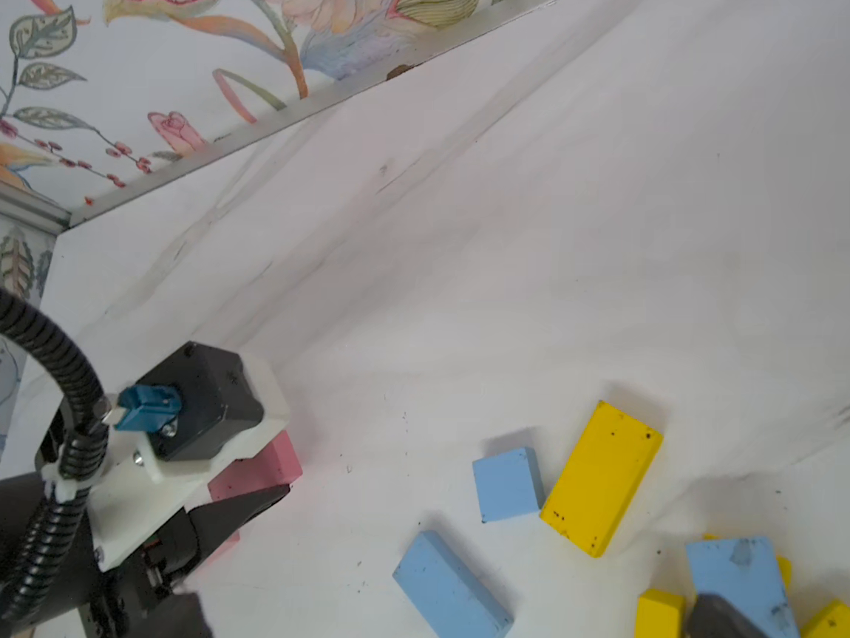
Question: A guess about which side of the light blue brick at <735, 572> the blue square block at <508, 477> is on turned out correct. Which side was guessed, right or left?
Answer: Left.

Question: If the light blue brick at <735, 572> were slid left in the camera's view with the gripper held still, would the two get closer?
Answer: Yes.

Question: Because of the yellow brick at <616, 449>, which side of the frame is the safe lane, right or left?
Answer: Left.

